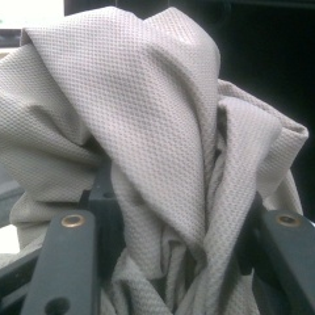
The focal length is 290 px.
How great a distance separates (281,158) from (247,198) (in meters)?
0.03

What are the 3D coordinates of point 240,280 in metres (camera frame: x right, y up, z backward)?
(0.023, -0.034, -0.081)

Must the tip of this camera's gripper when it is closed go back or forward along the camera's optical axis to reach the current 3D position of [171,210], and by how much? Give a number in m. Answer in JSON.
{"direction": "back", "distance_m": 0.036}

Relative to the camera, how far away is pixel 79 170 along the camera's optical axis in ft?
0.34

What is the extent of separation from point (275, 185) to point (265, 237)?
0.04 metres

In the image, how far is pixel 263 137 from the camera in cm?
9.0

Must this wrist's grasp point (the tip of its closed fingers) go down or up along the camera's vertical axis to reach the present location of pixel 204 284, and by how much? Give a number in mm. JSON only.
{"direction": "down", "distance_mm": 27}

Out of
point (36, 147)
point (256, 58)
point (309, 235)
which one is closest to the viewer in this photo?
point (309, 235)

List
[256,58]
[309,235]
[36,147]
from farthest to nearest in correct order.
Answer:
[256,58] > [36,147] > [309,235]

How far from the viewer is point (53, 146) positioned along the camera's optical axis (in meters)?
0.09

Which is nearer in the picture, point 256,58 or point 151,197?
point 151,197

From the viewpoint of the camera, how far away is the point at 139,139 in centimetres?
8.0

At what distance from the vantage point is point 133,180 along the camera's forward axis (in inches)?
3.04

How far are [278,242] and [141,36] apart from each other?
6.5 centimetres

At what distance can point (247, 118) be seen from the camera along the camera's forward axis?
9.0 centimetres

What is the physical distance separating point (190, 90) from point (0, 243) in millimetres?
426

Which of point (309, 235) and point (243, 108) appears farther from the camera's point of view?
point (243, 108)

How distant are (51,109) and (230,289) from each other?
0.249 feet

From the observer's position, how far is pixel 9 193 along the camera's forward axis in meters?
1.54

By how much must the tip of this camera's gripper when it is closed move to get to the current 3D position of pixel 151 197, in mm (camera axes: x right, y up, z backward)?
(-3, -3, 37)

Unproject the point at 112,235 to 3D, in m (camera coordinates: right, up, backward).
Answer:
(-0.013, -0.022, -0.079)

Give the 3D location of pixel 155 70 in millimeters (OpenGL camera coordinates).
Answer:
(-1, 25, -81)

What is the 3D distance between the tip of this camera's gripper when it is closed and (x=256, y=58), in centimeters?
130.8

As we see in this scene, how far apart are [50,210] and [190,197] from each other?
0.203ft

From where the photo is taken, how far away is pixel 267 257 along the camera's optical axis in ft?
0.23

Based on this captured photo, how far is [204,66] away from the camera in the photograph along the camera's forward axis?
90mm
